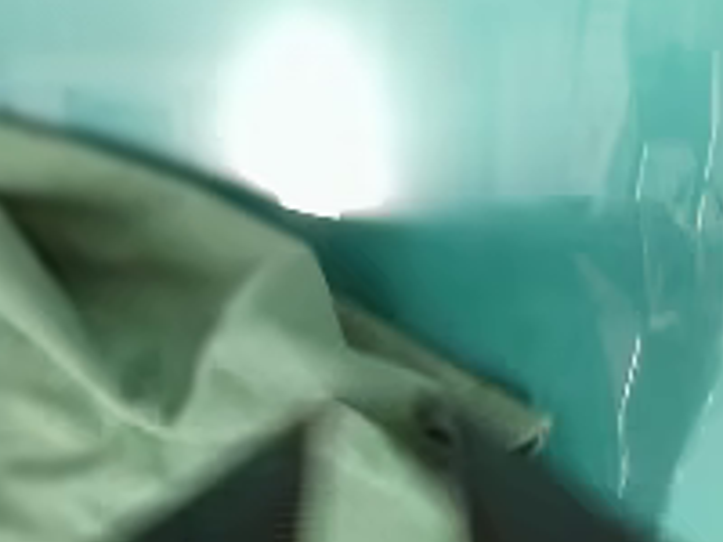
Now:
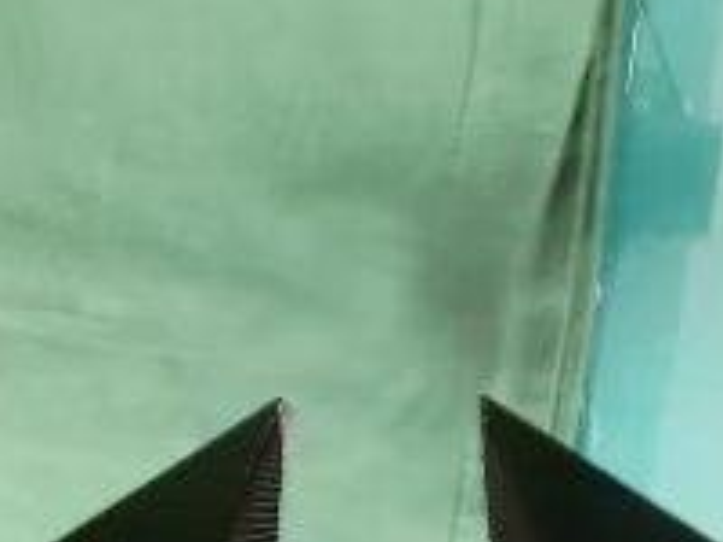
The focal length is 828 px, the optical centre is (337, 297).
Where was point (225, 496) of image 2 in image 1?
on the gripper
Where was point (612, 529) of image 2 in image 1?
on the gripper
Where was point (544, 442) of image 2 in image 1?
on the gripper
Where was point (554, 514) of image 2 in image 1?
on the gripper
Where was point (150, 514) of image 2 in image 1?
on the gripper
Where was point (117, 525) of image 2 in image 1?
on the gripper
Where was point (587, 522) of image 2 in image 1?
on the gripper
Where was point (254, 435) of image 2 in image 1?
on the gripper
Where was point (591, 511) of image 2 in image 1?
on the gripper
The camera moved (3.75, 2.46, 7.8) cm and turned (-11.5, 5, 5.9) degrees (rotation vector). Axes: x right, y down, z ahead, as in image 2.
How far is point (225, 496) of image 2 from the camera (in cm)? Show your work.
Match in image 1: it moves with the camera, so can't triangulate
Depth: about 12.2 cm
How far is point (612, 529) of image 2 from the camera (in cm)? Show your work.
Match in image 1: it moves with the camera, so can't triangulate
Depth: about 11.4 cm
